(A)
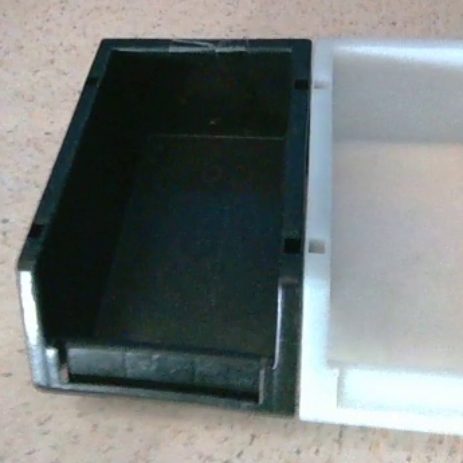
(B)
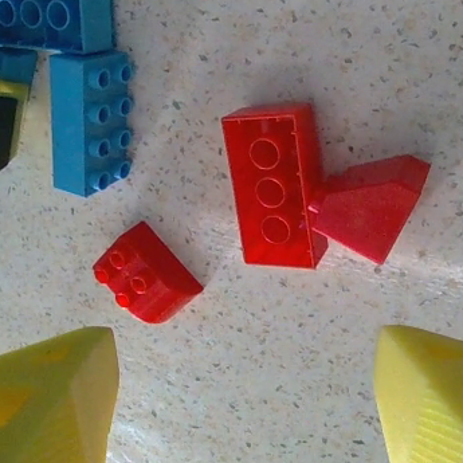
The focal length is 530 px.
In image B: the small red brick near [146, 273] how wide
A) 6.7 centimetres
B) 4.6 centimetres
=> B
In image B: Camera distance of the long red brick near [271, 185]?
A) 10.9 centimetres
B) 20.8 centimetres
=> B
